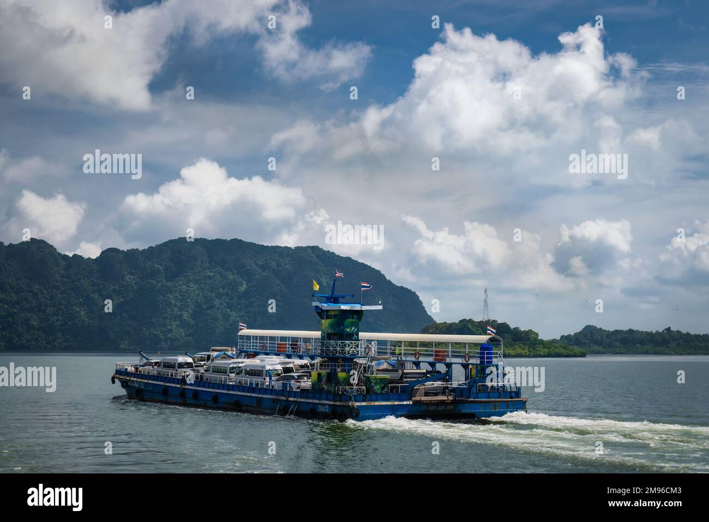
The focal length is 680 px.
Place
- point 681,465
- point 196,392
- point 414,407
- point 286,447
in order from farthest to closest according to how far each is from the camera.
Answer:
point 196,392 > point 414,407 > point 286,447 > point 681,465

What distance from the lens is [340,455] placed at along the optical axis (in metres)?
48.9

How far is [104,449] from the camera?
51031 millimetres

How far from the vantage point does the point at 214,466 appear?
45.0 metres

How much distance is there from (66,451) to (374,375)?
91.5 feet

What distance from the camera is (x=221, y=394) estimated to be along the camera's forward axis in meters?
74.6

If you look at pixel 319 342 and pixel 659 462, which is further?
pixel 319 342

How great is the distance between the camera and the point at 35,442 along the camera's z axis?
54781 millimetres

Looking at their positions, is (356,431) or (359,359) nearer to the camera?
(356,431)

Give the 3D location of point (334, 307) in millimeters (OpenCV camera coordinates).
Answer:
(-2023, 4684, 68688)

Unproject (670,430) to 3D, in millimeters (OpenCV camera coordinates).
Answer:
(25851, 13875, 55375)

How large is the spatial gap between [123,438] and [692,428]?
4746 cm

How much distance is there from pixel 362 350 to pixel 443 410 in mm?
10845

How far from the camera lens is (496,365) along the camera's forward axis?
67250 mm

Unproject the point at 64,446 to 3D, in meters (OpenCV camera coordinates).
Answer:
(-22.55, 14.42, 52.47)

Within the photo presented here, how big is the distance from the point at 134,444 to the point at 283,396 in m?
17.7

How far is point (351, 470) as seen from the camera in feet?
146

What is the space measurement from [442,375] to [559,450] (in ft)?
66.5

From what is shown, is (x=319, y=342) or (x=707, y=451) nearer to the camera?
(x=707, y=451)

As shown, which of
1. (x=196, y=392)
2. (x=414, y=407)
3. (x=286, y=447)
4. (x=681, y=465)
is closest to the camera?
(x=681, y=465)

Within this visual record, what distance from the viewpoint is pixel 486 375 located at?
219 feet

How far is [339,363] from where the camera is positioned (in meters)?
66.7

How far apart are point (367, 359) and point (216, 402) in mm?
18898
